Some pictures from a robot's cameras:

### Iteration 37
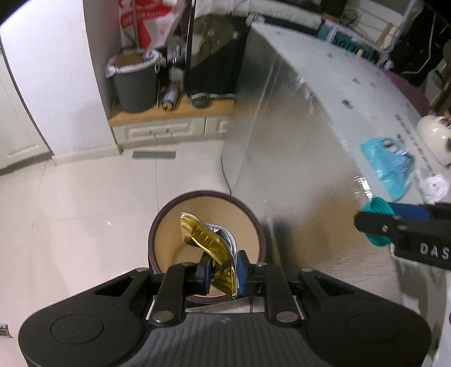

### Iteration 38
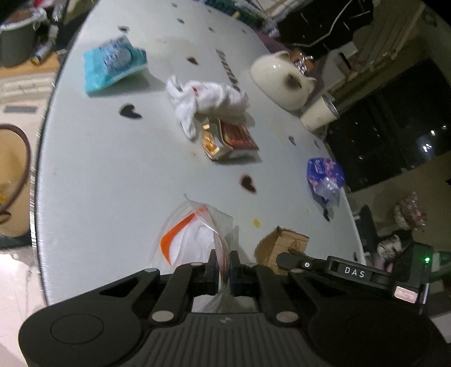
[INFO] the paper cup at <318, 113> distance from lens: 50.5 cm.
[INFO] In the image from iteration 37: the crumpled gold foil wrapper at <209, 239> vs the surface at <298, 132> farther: The surface at <298, 132>.
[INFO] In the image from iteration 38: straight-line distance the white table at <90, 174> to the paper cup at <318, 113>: 55.9 cm.
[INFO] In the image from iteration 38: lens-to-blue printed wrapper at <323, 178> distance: 39.7 cm.
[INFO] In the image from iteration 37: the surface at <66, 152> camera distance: 94.6 cm.
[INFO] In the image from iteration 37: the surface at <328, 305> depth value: 6.2 cm.
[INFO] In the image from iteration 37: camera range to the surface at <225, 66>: 85.1 cm.
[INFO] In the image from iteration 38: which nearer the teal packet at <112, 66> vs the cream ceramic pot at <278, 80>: The teal packet.
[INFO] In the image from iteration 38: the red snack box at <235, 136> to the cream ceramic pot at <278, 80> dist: 27.3 cm.
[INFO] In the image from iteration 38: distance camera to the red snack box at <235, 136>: 30.2 cm.
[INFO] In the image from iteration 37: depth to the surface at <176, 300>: 7.0 cm.
